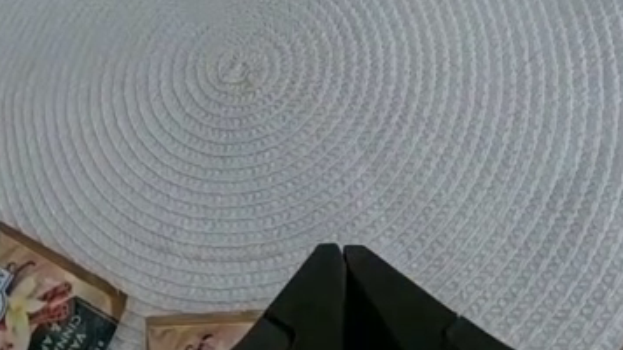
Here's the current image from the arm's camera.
Q1. Which of the gripper's sides, left or right, faces away from the orange tea packet at 23,333 from the wrist camera's view?
A1. right

Q2. To push the orange tea packet at 23,333 off the nearer of the photo's left and right edges, which side of it do I poke, right or left?
A2. right

